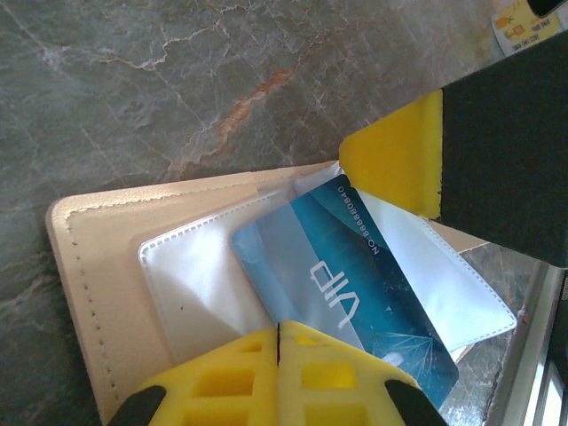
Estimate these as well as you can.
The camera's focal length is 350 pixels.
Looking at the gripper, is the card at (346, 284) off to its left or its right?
right
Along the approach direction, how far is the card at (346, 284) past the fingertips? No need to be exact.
22 millimetres
